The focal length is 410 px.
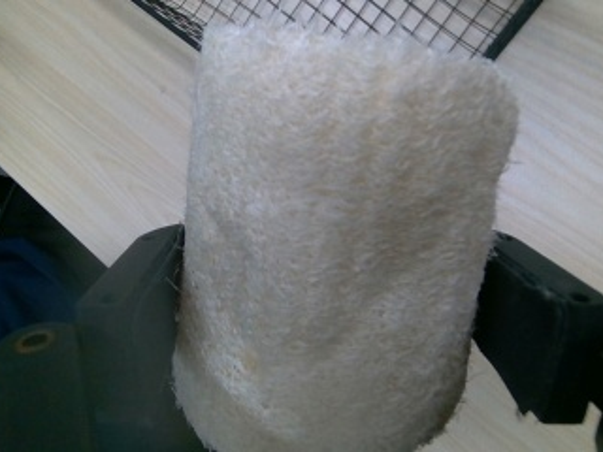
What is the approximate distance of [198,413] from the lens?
3.12 inches

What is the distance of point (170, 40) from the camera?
0.309 m

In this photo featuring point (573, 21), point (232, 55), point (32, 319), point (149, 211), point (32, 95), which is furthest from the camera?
point (32, 319)

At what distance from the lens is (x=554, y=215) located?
0.813ft

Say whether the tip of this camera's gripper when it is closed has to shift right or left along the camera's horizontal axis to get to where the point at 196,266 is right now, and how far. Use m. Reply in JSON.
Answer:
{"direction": "left", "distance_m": 0.023}

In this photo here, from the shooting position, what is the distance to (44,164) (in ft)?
1.161

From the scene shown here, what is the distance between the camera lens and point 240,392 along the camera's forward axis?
7.3 cm

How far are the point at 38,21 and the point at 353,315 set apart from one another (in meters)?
0.413

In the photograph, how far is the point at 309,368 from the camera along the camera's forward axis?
6.9cm

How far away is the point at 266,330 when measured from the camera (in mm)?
68

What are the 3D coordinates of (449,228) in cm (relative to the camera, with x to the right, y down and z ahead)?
(2.4, 0.0, 6.7)

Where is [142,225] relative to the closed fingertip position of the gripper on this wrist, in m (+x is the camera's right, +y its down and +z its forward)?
(-0.134, -0.007, 0.216)

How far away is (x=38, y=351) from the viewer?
0.059 m

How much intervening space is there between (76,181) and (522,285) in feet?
1.182

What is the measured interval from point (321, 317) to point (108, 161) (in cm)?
32.1

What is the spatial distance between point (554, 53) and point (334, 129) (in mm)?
247

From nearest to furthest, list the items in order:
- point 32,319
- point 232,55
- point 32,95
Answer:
point 232,55, point 32,95, point 32,319

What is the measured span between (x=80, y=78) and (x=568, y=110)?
0.358 m

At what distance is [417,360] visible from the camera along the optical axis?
0.072m

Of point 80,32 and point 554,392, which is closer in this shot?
point 554,392

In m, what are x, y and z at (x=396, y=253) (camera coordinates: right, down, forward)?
(0.015, 0.004, 0.065)

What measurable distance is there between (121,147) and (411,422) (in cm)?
32.0

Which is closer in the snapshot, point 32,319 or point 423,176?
point 423,176

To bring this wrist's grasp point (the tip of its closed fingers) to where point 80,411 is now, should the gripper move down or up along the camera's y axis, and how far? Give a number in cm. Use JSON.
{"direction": "down", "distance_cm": 1.7}

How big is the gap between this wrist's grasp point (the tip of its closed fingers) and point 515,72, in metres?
0.207

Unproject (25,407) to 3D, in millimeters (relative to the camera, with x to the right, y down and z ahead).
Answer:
(-35, 23, 50)

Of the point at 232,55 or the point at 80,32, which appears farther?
the point at 80,32
